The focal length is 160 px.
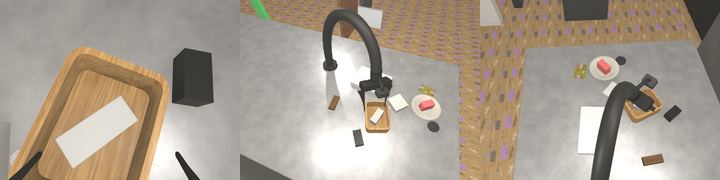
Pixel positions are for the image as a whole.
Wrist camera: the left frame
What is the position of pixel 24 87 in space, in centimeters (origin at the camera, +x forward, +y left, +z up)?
(19.4, 11.6, 0.3)

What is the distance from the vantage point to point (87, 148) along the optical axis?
154mm

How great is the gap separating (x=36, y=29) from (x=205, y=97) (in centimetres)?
23.4

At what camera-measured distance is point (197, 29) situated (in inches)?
10.08

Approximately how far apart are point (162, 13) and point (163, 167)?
223mm

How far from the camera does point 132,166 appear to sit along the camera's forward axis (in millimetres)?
173

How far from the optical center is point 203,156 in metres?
0.203

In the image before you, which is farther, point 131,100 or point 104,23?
point 104,23

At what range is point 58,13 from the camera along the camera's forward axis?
22.8 cm

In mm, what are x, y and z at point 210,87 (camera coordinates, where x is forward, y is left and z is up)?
(194, -109, 3)

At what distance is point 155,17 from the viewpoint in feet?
0.823

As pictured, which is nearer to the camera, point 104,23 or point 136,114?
point 136,114

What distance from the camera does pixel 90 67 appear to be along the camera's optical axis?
0.646 ft

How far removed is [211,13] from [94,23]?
198mm

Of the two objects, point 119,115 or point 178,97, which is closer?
point 119,115

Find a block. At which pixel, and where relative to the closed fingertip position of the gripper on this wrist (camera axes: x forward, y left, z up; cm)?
[95, 131], offset (3.6, 1.5, 0.8)

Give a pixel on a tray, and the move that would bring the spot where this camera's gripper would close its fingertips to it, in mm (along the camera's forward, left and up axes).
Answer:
(83, 97), offset (74, 37, 39)

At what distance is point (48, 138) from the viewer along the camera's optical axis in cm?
17.5
